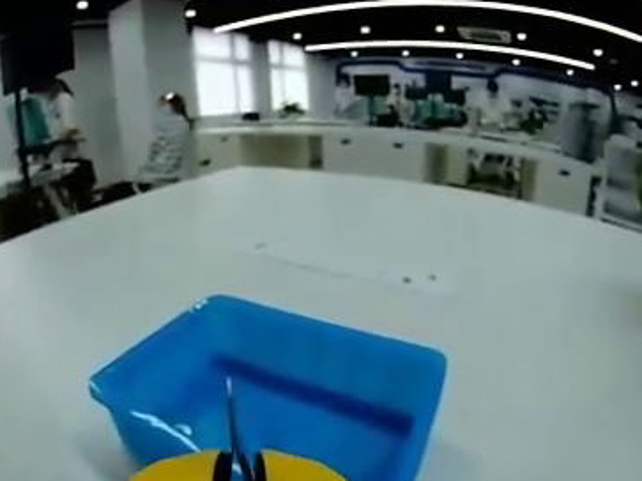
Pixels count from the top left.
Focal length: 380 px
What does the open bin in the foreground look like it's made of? It looks like smooth, slightly shiny plastic.
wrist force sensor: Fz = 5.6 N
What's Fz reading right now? 5.6 N
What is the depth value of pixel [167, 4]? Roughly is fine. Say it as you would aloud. Three hundred fifty-eight centimetres
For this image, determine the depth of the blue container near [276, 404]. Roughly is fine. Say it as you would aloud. Twenty-three centimetres
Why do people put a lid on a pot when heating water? The lid keeps heat and steam in, so the water boils faster.
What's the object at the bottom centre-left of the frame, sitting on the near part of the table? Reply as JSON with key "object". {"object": "blue open-top container"}
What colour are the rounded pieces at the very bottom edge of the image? They're yellow.
